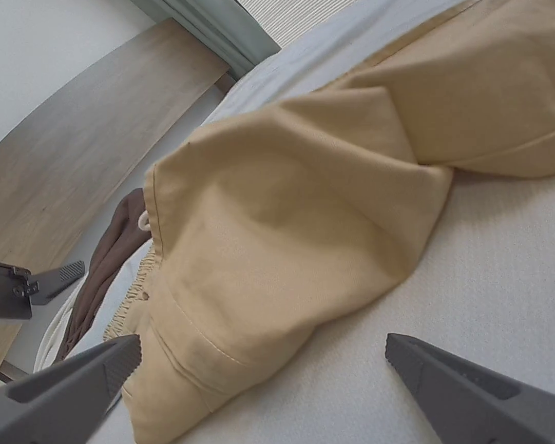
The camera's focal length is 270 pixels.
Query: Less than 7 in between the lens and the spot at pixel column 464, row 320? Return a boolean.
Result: true
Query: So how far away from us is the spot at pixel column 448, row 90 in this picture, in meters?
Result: 0.083 m
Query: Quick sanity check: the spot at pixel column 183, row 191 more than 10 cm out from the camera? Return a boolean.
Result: true
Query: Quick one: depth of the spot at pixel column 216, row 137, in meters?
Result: 0.123 m
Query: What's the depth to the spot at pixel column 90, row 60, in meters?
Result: 0.768 m
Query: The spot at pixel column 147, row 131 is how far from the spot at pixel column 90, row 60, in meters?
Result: 0.390 m
